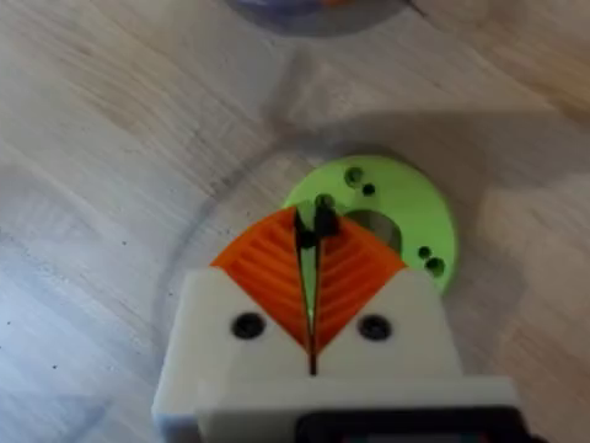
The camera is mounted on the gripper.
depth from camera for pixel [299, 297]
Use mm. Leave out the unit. 159
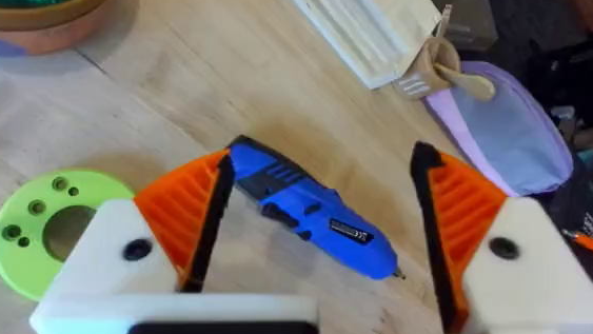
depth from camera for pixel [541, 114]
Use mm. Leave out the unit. 449
